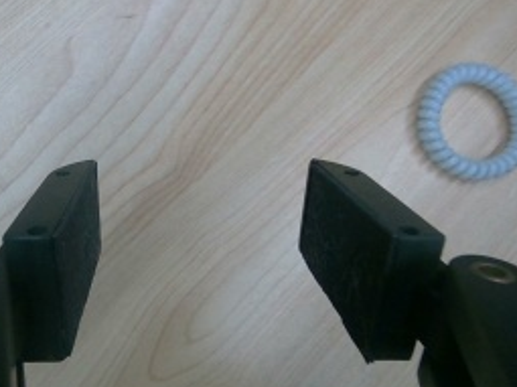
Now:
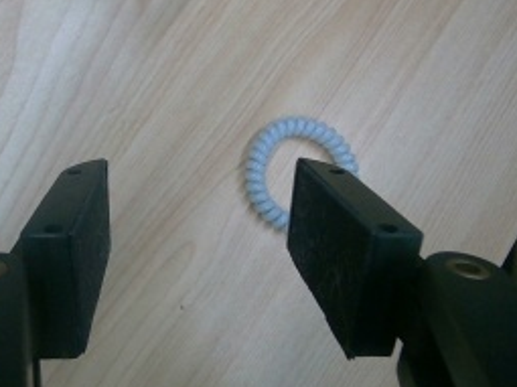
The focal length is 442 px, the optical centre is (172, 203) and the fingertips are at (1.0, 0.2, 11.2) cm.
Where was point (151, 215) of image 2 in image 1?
[319, 139]
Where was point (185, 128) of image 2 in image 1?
[363, 60]
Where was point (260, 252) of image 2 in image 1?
[421, 192]
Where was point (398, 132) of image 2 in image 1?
out of view
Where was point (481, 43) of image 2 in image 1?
out of view
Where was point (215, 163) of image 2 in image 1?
[389, 97]
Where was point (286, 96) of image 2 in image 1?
[468, 44]
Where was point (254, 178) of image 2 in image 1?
[429, 115]
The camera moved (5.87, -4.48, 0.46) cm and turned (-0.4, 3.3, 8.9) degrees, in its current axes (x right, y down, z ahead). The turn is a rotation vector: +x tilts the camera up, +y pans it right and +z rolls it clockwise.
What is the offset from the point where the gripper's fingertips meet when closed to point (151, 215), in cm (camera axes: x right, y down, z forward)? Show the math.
Same point in image 1: (319, 139)
Lens distortion: small
With the camera's turn undone = (319, 139) rotated by (0.4, -3.3, -8.9) degrees = (280, 117)
Disparity in x = 280 − 151 = 129 px
Pixels from centre = 280 − 172 = 108 px
Depth = (focal length × move right − pixels from centre × move ahead) ÷ disparity = (442 × 5.87 − 108 × 0.46) ÷ 129 = (2594.54 − 49.68) ÷ 129 = 2544.86 ÷ 129 = 19.7 cm
Right of the camera = (x − centre x) × depth ÷ focal length = (151 − 172) × 19.7 ÷ 442 = -0.9 cm
Down from the camera = (y − centre y) × depth ÷ focal length = (215 − 203) × 19.7 ÷ 442 = 0.5 cm
From the fingertips = (right, down, depth) − fingertips = (-0.9, 0.5, 19.7) − (1.0, 0.2, 11.2) = (-1.9, 0.3, 8.5) cm
Is that point where the fingertips would close? no
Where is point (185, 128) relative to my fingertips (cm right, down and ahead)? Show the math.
Same point in image 1: (363, 60)
Lens distortion: small
With the camera's turn undone = (363, 60) rotated by (0.4, -3.3, -8.9) degrees = (310, 34)
Disparity in x = 310 − 185 = 125 px
Pixels from centre = 310 − 172 = 138 px
Depth = (focal length × move right − pixels from centre × move ahead) ÷ disparity = (442 × 5.87 − 138 × 0.46) ÷ 125 = (2594.54 − 63.48) ÷ 125 = 2531.06 ÷ 125 = 20.2 cm
Right of the camera = (x − centre x) × depth ÷ focal length = (185 − 172) × 20.2 ÷ 442 = 0.6 cm
Down from the camera = (y − centre y) × depth ÷ focal length = (128 − 203) × 20.2 ÷ 442 = -3.4 cm
From the fingertips = (right, down, depth) − fingertips = (0.6, -3.4, 20.2) − (1.0, 0.2, 11.2) = (-0.4, -3.6, 9.0) cm
Is that point where the fingertips would close? no
